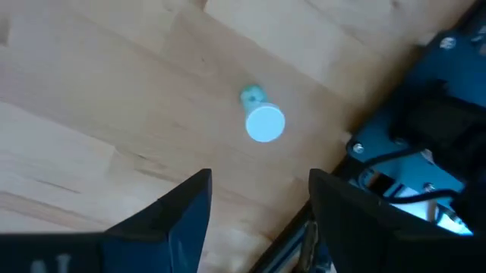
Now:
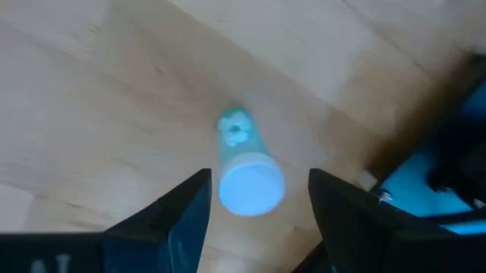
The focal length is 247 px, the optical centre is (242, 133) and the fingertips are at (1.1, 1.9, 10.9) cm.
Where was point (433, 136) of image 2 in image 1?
[389, 101]
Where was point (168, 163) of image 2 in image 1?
[205, 122]
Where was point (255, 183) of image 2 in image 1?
[269, 118]
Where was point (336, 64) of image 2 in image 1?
[321, 54]
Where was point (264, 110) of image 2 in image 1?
[273, 86]
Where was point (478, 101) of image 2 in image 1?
[417, 76]
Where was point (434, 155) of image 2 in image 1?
[391, 115]
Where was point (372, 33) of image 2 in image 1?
[344, 33]
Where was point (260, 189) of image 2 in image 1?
[272, 122]
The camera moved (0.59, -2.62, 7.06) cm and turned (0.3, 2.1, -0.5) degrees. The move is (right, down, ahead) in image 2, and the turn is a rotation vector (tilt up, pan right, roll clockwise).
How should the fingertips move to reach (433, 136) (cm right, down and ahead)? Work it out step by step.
Same point in image 1: (389, 101)
Lens distortion: small
Without the rotation = (389, 101) rotated by (-0.3, -2.1, 0.5) degrees = (377, 104)
Disparity in x = 377 − 433 = -56 px
Pixels from centre = 377 − 242 = 135 px
Depth = (focal length × move right − pixels from centre × move ahead) ÷ disparity = (247 × 0.59 − 135 × 7.06) ÷ (-56) = (145.73 − 953.1) ÷ (-56) = -807.37 ÷ (-56) = 14.4 cm
Right of the camera ≈ 11.3 cm
Down from the camera ≈ 0.2 cm
Offset = (right, down, depth) − fingertips = (11.3, 0.2, 14.4) − (1.1, 1.9, 10.9) = (10.2, -1.7, 3.5) cm
Between the fingers? no
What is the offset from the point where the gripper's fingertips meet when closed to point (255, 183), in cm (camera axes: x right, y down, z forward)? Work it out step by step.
Same point in image 1: (269, 118)
Lens distortion: small
Without the rotation = (269, 118) rotated by (-0.3, -2.1, 0.5) degrees = (260, 120)
Disparity in y = 120 − 183 = -63 px
Pixels from centre = 120 − 133 = -13 px
Depth = (focal length × move down − pixels from centre × move ahead) ÷ disparity = (247 × (-2.62) − (-13) × 7.06) ÷ (-63) = (-647.14 − (-91.78)) ÷ (-63) = -555.36 ÷ (-63) = 8.8 cm
Right of the camera = (x − centre x) × depth ÷ focal length = (255 − 242) × 8.8 ÷ 247 = 0.5 cm
Down from the camera = (y − centre y) × depth ÷ focal length = (183 − 133) × 8.8 ÷ 247 = 1.8 cm
Offset = (right, down, depth) − fingertips = (0.5, 1.8, 8.8) − (1.1, 1.9, 10.9) = (-0.6, -0.1, -2.1) cm
Between the fingers? yes
